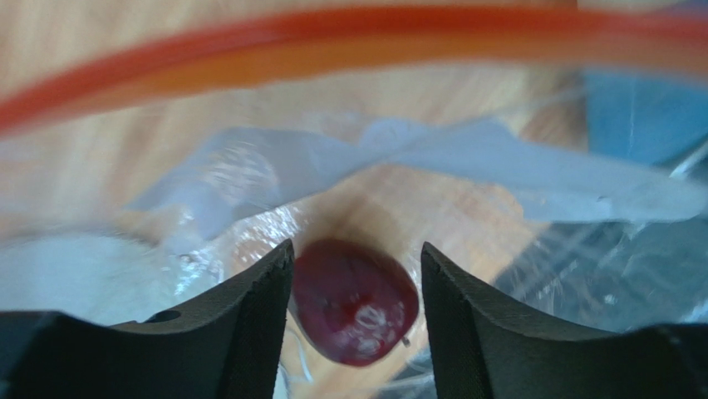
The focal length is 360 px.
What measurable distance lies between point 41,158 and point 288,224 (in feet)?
0.53

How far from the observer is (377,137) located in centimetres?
23.2

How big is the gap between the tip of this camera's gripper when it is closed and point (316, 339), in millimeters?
95

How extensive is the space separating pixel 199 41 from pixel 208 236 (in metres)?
0.13

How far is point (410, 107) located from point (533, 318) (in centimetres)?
17.3

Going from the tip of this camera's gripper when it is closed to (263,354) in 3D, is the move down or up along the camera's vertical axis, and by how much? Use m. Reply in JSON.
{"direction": "down", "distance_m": 0.025}

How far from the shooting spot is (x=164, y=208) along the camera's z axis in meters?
0.24

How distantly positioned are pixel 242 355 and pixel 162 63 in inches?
7.63

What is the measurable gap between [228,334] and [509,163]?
0.721 ft

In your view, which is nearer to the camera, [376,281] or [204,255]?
[376,281]

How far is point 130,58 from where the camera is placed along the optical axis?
207mm

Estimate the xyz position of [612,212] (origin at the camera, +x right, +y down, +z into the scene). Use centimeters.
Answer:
(18.5, 0.7, 26.1)

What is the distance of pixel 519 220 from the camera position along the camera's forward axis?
26.1 cm

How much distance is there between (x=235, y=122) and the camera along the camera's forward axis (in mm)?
224

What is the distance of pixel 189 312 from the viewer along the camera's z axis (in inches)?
3.03

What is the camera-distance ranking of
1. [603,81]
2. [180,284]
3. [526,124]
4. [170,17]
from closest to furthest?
[603,81]
[170,17]
[526,124]
[180,284]

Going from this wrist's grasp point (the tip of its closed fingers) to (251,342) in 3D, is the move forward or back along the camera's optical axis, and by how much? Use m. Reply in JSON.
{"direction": "back", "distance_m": 0.060}

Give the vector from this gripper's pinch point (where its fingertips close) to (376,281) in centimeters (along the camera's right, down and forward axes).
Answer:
(1.1, 2.9, 6.9)

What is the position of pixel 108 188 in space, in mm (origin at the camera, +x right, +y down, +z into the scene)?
(-168, -10, 237)

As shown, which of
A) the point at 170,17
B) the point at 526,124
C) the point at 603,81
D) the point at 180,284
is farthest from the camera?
the point at 180,284

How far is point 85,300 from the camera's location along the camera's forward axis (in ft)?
0.74

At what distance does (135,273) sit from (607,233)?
13.46 inches

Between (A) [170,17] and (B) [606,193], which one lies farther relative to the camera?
(B) [606,193]

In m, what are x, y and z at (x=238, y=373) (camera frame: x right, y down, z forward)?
(-0.027, 0.039, 0.080)

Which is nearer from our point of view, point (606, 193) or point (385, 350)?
point (385, 350)

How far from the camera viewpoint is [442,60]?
0.705 feet

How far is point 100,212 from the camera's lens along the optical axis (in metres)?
0.24
